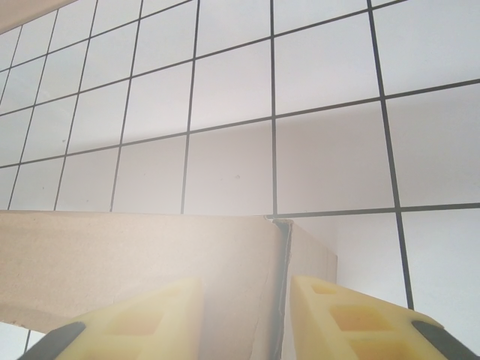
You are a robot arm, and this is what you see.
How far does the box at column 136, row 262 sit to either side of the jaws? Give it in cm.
left: 4.2
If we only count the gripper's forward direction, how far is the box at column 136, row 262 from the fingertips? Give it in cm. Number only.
1.9
